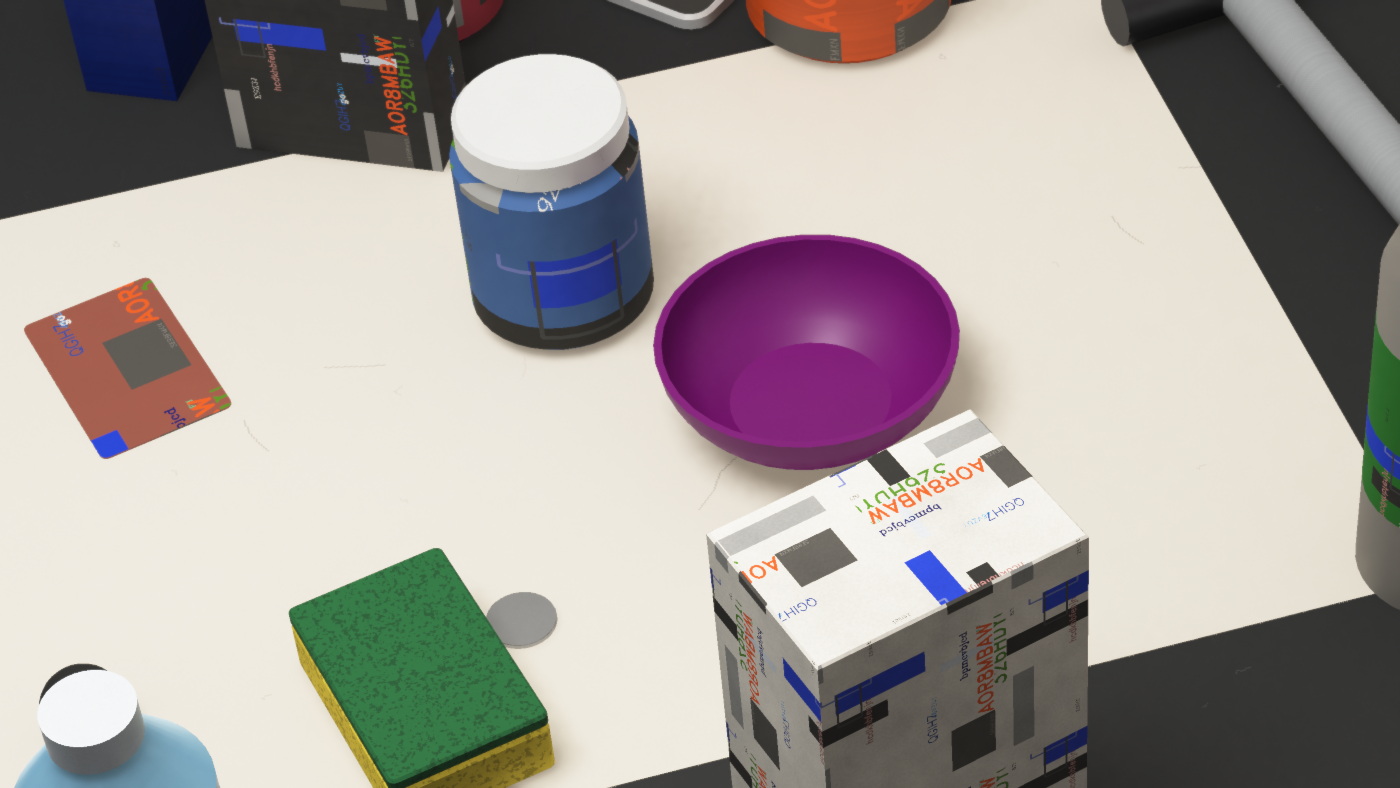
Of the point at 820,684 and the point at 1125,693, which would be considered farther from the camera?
the point at 1125,693

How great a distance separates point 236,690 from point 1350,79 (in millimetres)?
501

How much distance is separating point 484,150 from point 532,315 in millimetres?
75

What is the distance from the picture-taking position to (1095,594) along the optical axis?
1.23 meters

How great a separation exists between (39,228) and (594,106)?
261mm

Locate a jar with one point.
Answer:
(551,202)

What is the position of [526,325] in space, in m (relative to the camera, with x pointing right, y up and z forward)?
(-0.066, 0.026, 1.319)

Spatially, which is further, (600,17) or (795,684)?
(600,17)

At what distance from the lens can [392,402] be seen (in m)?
1.32

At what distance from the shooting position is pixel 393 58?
1.37 m

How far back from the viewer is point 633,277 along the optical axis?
4.334ft

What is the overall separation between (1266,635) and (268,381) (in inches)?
15.47

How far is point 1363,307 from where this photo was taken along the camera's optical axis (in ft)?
4.33

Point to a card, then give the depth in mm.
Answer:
[126, 368], 1343 mm

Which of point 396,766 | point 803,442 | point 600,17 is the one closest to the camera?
point 396,766

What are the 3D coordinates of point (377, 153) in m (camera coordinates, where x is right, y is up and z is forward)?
(-0.131, 0.098, 1.414)

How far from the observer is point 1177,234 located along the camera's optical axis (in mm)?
1355

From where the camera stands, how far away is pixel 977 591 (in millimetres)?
1014

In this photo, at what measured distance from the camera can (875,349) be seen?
131.3 cm
